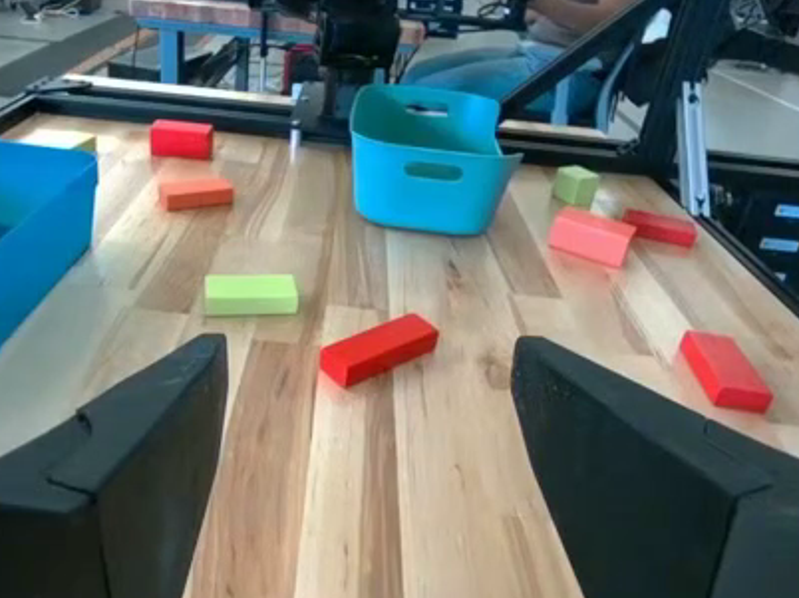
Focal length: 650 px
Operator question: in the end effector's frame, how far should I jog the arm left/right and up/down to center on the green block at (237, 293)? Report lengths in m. left by 0.068 m; down by 0.113 m
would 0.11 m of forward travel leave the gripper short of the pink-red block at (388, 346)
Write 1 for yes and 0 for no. 1
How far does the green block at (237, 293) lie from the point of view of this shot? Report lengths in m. 0.426 m
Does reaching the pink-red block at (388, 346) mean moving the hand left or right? right
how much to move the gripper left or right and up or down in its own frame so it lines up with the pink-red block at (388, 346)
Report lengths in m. right by 0.027 m; down by 0.127 m
